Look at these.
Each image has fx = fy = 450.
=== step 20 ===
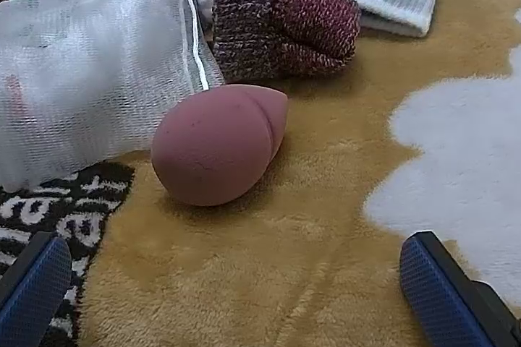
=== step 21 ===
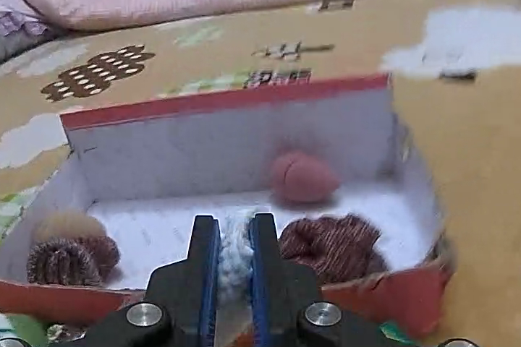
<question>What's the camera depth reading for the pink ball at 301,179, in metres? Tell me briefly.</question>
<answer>Depth: 0.318 m.</answer>
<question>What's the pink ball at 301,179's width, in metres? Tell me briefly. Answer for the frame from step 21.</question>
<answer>0.051 m, roughly.</answer>
